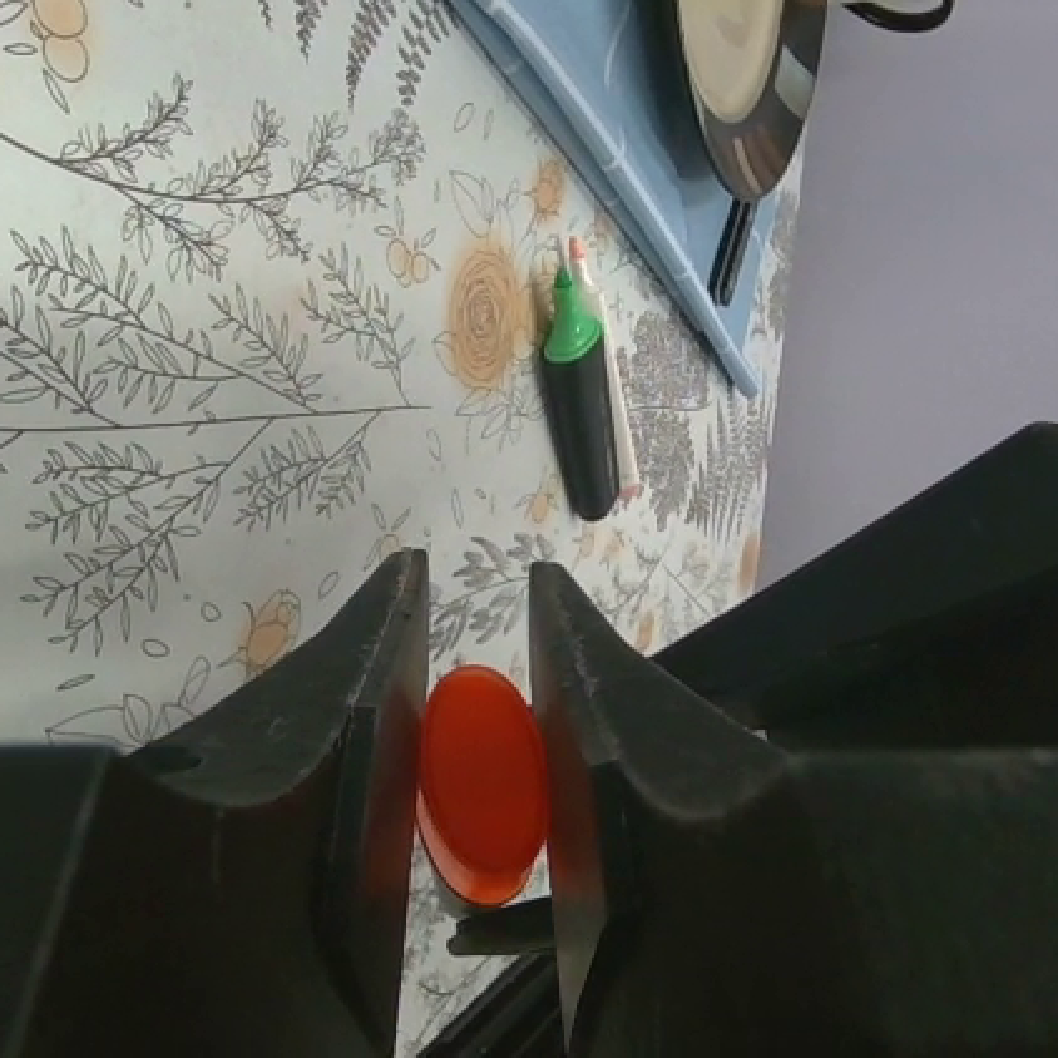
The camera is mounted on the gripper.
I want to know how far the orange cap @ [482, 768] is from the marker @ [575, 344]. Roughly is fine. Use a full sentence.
As the crow flies, the orange cap @ [482, 768] to the marker @ [575, 344] is 8 in.

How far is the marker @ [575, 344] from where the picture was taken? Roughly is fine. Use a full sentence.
The marker @ [575, 344] has a depth from the camera of 13 in.

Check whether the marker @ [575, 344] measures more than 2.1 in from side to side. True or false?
false

